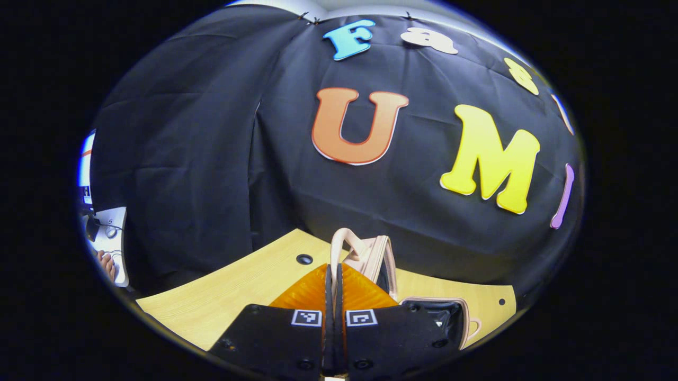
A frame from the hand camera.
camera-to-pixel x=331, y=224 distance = 0.548 metres.
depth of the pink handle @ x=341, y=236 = 0.163 metres.
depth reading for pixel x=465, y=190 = 0.354 metres.
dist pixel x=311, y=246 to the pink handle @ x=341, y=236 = 0.418 metres.
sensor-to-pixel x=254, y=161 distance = 0.584 metres.
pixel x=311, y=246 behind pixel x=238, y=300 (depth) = 0.292 metres.
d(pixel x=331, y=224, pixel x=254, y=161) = 0.399 metres.
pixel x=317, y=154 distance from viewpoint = 0.529 metres.
